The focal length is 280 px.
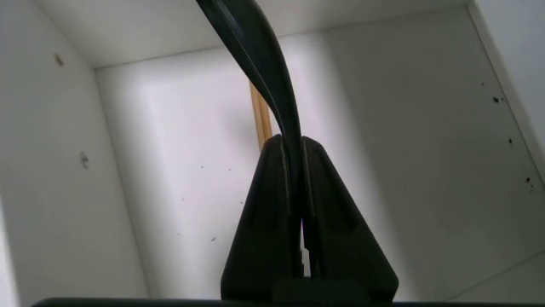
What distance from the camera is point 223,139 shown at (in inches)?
9.71

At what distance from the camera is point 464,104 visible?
301 mm

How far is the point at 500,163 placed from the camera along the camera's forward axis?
11.52 inches

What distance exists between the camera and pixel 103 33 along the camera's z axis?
0.192m

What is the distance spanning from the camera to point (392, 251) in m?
0.255

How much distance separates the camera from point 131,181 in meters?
0.220

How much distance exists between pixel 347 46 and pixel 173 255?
258mm

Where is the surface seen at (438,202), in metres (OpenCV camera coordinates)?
(0.166, 0.051, 0.274)

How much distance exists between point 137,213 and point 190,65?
0.132 metres

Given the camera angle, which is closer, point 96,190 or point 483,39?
point 96,190

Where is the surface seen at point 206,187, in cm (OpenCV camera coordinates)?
(-5.4, 3.0, 23.4)

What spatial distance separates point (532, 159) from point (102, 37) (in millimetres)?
420

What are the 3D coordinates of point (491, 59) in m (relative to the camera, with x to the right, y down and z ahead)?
(0.246, -0.102, 0.308)

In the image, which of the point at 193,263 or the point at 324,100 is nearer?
the point at 193,263

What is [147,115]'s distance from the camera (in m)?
0.231

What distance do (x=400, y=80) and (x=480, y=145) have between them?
110 millimetres

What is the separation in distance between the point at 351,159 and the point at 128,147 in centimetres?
19.8

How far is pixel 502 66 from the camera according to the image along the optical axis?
0.301 m

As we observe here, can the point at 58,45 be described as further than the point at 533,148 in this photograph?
No

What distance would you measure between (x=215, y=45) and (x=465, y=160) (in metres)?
0.274

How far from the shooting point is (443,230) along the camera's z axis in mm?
268
